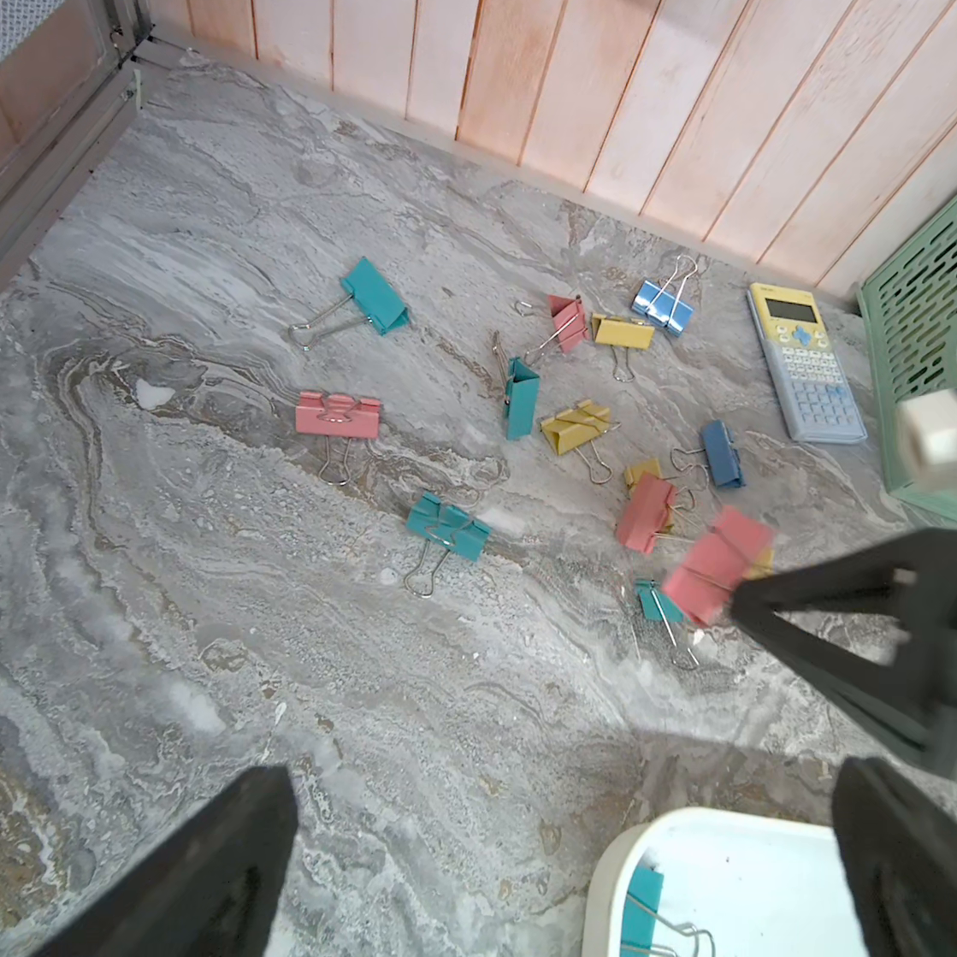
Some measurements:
> After a 180-degree roll of the camera about its lens axis, is the teal binder clip at (364, 285) pictured to the left or right of the yellow clip at (581, 424)? Format: JSON
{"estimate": "right"}
> If the blue clip at (717, 441) were turned to face away from the teal binder clip at (364, 285), which way would it face in the image, left or right? Format: JSON
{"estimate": "right"}
> If the calculator at (814, 392) were pushed straight toward the yellow clip at (581, 424), which way would it move from the camera's view, left or right? Format: JSON
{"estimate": "left"}
